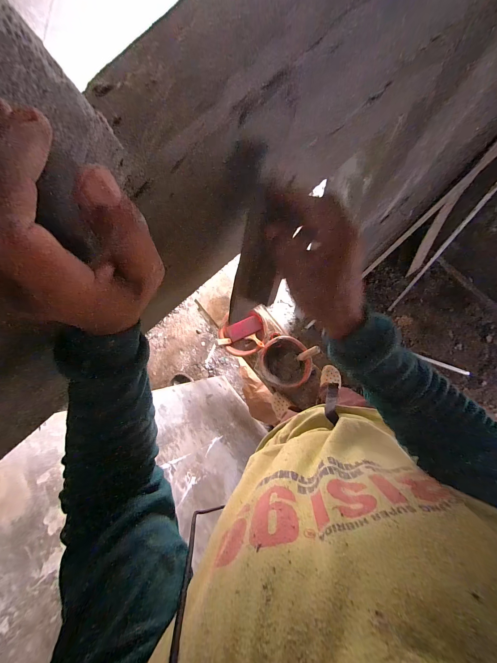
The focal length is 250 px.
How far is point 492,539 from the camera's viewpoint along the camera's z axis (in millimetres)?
170

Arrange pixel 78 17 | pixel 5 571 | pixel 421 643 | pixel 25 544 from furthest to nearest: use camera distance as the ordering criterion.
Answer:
pixel 78 17 > pixel 25 544 > pixel 5 571 > pixel 421 643

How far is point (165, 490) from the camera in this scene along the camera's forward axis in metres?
0.314

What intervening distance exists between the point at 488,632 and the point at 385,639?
0.053 metres

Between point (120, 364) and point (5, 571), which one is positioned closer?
point (120, 364)

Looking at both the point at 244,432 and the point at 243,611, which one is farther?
the point at 244,432

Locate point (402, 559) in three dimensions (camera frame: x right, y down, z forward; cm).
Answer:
(10.6, 15.7, 17.3)

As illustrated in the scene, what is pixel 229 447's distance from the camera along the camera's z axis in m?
1.290

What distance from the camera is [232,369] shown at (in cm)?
224.7

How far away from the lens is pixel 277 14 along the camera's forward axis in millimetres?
202

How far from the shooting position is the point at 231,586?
0.647 feet

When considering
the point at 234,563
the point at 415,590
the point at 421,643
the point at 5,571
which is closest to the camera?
the point at 421,643

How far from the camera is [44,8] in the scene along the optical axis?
0.857 m

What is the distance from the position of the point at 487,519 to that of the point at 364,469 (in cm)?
10.9

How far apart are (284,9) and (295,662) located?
45.0 centimetres

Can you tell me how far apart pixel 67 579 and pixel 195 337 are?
2.131 meters

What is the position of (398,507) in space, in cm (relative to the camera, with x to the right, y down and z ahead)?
(12.7, 14.9, 21.2)

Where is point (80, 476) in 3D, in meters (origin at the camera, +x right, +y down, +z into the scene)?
(-0.174, 0.150, 0.259)

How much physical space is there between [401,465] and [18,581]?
1.885 feet

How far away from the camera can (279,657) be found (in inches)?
5.87

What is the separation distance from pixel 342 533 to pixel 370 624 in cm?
5.9

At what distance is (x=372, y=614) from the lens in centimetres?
15.1

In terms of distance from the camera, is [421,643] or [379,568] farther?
[379,568]
